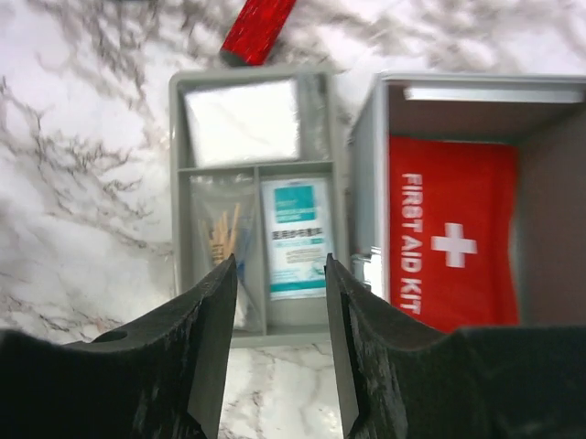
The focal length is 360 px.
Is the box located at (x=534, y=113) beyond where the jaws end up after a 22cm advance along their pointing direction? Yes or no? No
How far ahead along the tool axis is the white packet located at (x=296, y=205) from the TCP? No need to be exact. It's 14cm.
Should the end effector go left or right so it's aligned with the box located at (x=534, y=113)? Easy: right.
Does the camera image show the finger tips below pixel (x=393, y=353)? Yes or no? No.
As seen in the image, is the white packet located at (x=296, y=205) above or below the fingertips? The white packet located at (x=296, y=205) appears above the fingertips in the image.
